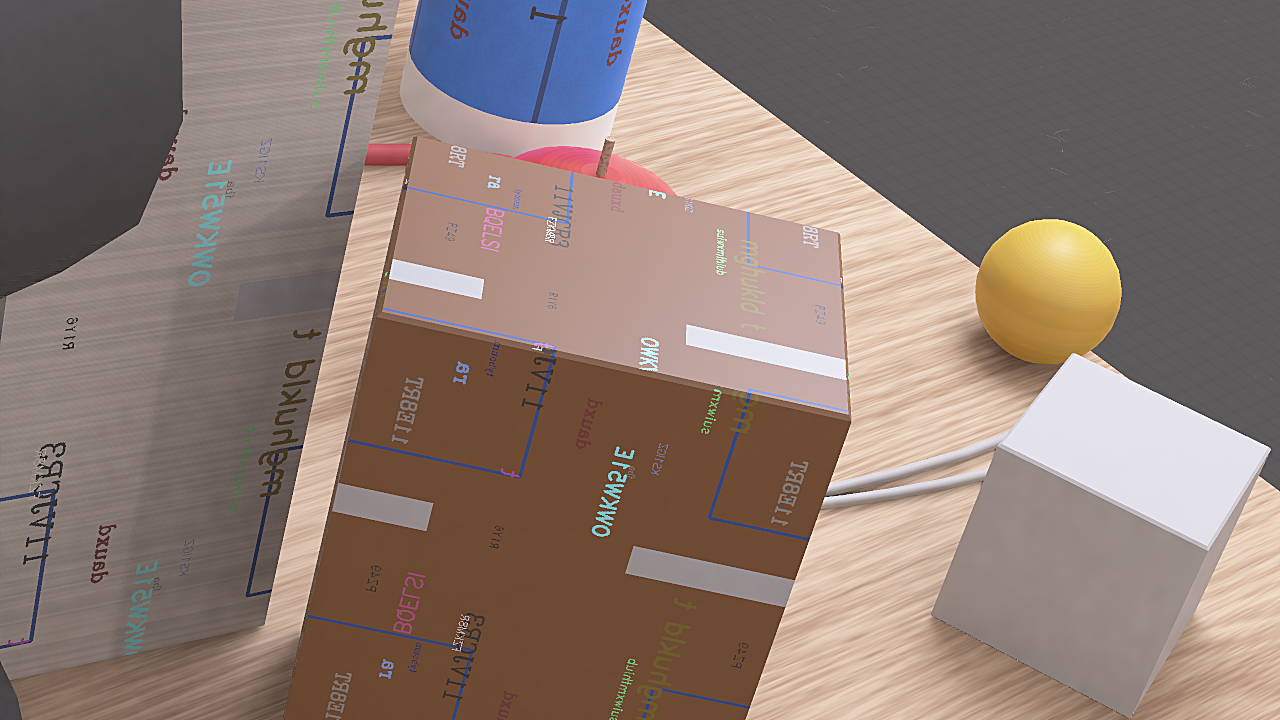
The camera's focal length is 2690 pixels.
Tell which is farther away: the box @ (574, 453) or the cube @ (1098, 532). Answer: My answer is the cube.
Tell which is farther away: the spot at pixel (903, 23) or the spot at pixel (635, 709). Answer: My answer is the spot at pixel (903, 23).
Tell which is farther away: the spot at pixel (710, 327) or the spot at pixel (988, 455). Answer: My answer is the spot at pixel (988, 455).
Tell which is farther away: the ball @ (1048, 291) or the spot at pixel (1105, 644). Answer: My answer is the ball @ (1048, 291).
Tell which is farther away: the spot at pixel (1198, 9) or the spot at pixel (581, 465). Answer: My answer is the spot at pixel (1198, 9).
